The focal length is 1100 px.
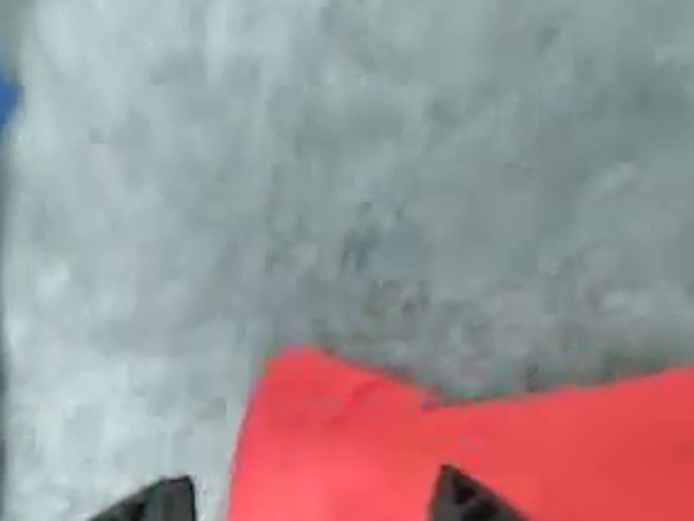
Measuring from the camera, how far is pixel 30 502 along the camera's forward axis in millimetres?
162

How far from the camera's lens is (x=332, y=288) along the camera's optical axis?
0.16 metres

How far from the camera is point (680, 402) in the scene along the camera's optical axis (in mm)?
154

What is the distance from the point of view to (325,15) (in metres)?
0.16

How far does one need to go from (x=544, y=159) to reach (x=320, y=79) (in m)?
0.03

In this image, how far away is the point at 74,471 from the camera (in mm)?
162

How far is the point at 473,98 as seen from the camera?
0.522ft

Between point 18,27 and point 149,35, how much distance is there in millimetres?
19

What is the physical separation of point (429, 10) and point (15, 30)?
0.06 meters

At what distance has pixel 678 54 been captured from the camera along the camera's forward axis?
0.16 metres

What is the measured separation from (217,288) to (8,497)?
45mm

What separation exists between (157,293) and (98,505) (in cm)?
3.3

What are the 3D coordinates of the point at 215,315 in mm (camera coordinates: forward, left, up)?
(161, 19, -8)

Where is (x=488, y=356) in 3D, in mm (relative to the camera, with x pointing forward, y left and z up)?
(161, -20, -14)

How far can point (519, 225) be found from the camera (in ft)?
0.53

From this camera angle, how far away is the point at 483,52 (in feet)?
0.52

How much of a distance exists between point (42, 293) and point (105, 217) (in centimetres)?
1.5

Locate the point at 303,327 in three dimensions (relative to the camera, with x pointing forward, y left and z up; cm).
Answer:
(16.1, 0.6, -1.0)
